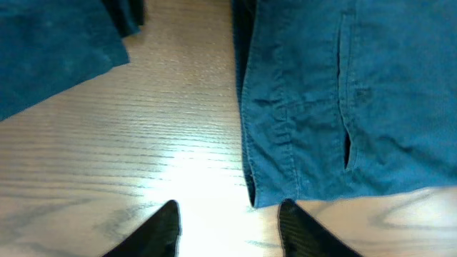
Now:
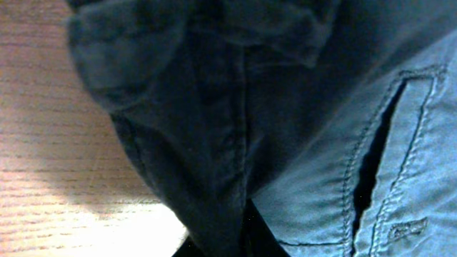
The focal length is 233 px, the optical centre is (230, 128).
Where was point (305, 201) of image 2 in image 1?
[313, 76]
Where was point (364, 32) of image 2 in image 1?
out of view
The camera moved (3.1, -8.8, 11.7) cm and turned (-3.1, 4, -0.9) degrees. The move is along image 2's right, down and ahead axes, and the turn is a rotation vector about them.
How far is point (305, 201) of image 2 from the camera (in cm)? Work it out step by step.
Match in image 1: (313, 76)
Lens distortion: small
With the camera's turn undone = (313, 76) rotated by (3.1, -4, 0.9) degrees = (297, 65)
Disparity in y = 65 − 201 = -136 px
Pixels from centre = 65 − 128 = -63 px
Depth = (focal length × move down − pixels from centre × move ahead) / disparity = (233 × (-8.8) − (-63) × 11.7) / (-136) = (-2050.4 − (-737.1)) / (-136) = -1313.3 / (-136) = 9.7 cm
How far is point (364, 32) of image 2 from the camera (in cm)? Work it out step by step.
Match in image 1: out of view, so can't triangulate
Depth ≈ 7.8 cm
